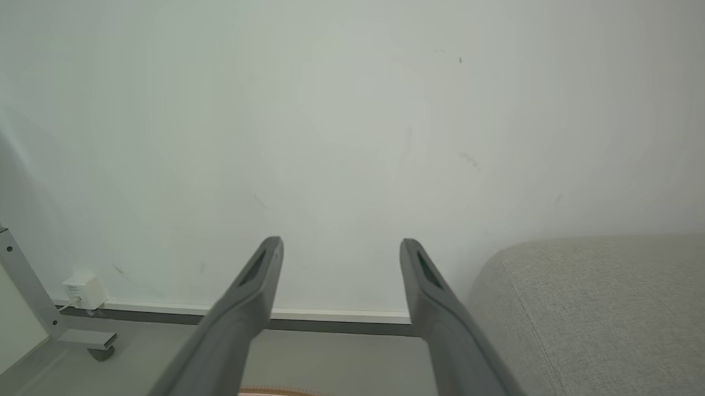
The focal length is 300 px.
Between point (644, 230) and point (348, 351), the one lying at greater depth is point (348, 351).
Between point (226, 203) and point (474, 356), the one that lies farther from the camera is point (226, 203).
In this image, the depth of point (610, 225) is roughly 56 centimeters.
